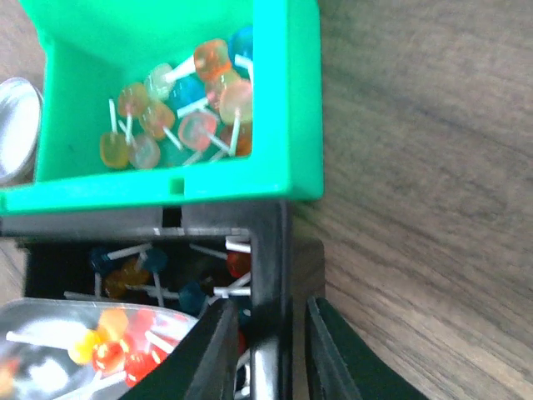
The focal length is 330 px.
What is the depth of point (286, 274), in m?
0.08
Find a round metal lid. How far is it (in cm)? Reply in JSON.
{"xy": [21, 102], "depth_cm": 27.9}
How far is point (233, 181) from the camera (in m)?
0.09
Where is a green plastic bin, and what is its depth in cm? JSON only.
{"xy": [102, 45], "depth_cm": 19.9}
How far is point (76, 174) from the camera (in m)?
0.20
